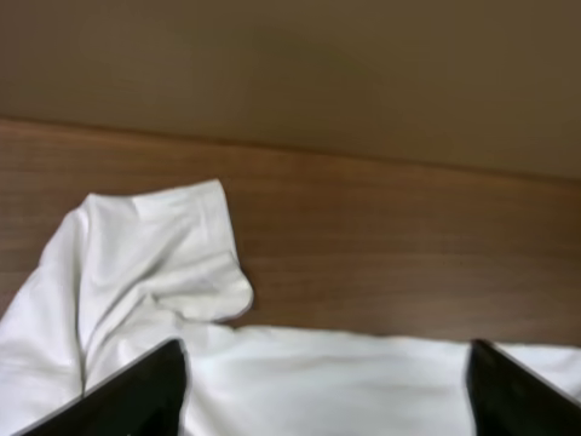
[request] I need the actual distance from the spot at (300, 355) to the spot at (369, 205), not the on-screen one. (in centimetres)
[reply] 14.3 cm
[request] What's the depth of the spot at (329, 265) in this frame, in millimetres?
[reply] 310 mm
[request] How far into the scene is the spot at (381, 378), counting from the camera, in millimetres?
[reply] 289 mm
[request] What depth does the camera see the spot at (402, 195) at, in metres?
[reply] 0.362 m
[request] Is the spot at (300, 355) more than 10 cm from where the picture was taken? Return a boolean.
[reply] true
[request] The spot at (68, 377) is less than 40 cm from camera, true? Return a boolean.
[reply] true
